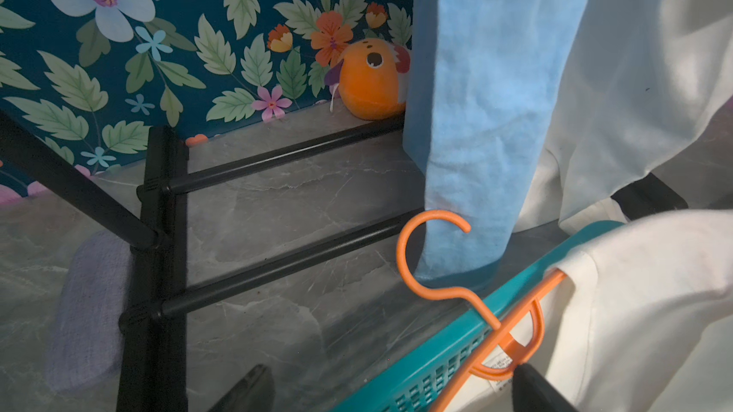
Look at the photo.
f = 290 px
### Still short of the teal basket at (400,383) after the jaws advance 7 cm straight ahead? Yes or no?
no

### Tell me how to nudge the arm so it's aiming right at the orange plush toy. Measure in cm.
Shift 3.2 cm to the left and 7.0 cm up.

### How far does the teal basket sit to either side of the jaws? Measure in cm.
Roughly 0.2 cm to the right for the teal basket.

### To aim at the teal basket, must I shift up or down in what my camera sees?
Down, as the camera sees it.

